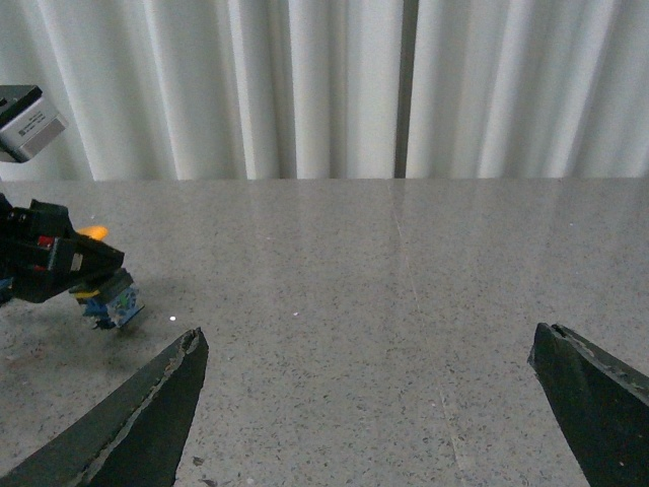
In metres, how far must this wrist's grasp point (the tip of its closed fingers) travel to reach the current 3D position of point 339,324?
0.25

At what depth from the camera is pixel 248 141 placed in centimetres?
64.8

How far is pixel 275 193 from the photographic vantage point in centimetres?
60.1

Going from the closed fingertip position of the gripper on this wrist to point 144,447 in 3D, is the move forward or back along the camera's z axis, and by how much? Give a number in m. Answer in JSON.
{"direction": "back", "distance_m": 0.028}

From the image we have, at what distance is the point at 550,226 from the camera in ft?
1.65

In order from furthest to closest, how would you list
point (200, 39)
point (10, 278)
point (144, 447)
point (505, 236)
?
point (200, 39) → point (505, 236) → point (10, 278) → point (144, 447)

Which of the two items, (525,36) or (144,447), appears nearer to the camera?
(144,447)

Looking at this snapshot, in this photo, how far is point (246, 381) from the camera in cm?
29.5

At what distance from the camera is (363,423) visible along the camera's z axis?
0.26 meters

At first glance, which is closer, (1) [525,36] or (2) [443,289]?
(2) [443,289]

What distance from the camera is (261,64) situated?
1.970 ft

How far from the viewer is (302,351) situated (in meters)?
0.32

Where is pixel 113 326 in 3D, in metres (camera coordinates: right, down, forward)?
(-0.181, 0.067, 0.343)

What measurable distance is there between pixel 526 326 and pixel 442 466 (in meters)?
0.16

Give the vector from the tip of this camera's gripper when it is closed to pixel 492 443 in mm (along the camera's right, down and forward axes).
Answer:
(96, 99, 149)

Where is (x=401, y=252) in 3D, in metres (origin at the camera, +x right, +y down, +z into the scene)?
(0.085, 0.004, 0.452)

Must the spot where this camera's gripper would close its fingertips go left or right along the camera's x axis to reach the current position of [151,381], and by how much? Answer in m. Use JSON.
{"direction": "left", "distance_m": 0.041}

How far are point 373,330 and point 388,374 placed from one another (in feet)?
0.17

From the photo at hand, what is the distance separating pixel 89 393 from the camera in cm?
28.8

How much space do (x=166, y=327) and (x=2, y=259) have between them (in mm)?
133

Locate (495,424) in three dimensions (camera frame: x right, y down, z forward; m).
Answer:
(0.111, 0.115, 0.261)

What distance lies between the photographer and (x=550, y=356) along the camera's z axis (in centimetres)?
9.3

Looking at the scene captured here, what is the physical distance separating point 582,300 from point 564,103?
39.1 cm

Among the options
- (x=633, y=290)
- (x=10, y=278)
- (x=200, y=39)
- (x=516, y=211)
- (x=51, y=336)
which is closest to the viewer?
(x=10, y=278)

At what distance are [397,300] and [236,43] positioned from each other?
1.444 feet

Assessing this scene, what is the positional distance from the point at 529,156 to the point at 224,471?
0.66 m

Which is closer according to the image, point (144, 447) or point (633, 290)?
point (144, 447)
